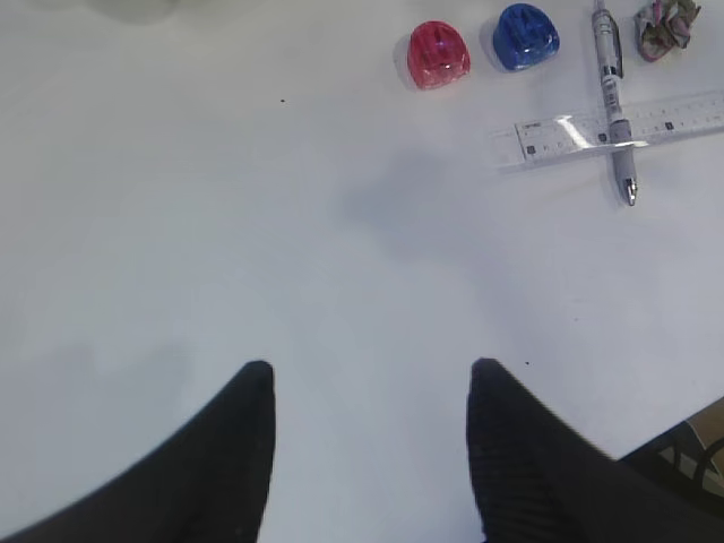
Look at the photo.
In this image, is the sharpeners located at (438, 54) over 8 inches away from the camera? True or false? true
What's the depth of pixel (290, 108) in this frame? Round it. approx. 14 inches
What's the distance from my viewpoint to pixel (350, 471)? Round it. approx. 12 inches
Judging by depth only, is pixel (247, 27) nearer to the viewer than pixel (502, 436)? True or false? false
what is distance of pixel (444, 407) to the camera
Round it. approx. 13 inches
How far is pixel (502, 436) from the sharpeners located at (438, 54)? Round it. approx. 12 inches
Compute the depth of pixel (646, 152) in camera coordinates. Round it. approx. 14 inches
Estimate the distance that separates pixel (444, 407) and pixel (646, 152). Round it. approx. 8 inches
